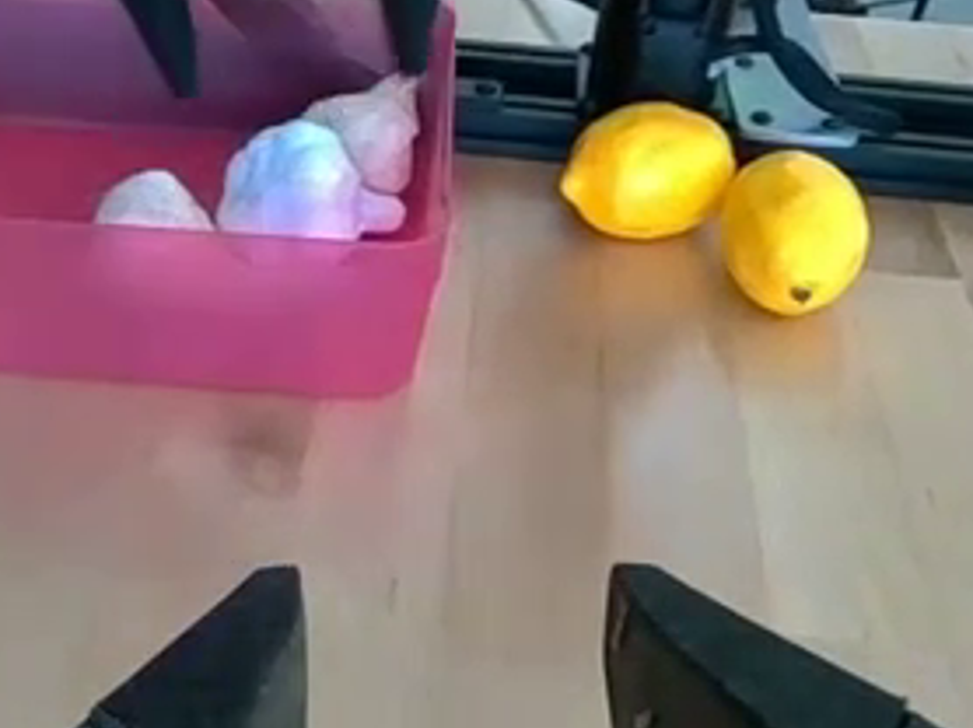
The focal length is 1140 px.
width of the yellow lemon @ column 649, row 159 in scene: 5.9 centimetres
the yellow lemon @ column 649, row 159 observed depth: 43.5 centimetres
